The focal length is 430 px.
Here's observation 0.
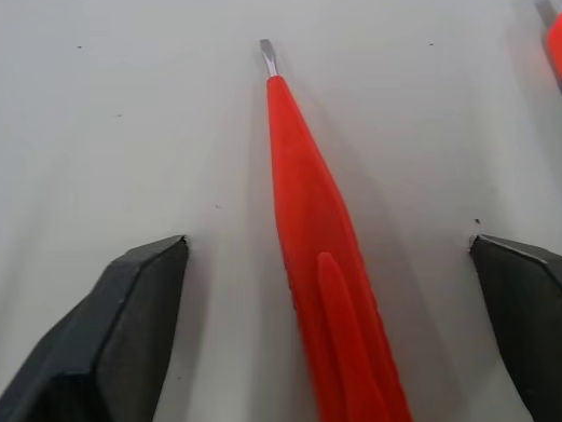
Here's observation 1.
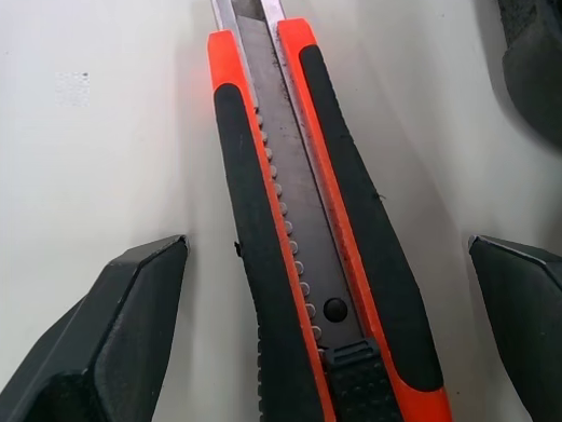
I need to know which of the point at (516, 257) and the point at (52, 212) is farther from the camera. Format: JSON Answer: {"value": "point at (52, 212)"}
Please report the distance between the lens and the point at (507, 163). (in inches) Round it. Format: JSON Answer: {"value_in": 4}
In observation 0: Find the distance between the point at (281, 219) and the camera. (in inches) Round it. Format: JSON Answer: {"value_in": 4}
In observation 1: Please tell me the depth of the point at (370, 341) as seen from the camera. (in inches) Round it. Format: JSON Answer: {"value_in": 3}
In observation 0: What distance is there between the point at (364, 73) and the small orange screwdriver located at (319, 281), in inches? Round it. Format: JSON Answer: {"value_in": 3}
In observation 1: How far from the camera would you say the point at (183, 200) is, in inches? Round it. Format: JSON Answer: {"value_in": 4}
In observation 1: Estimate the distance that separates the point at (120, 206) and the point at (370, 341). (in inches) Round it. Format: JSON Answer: {"value_in": 3}
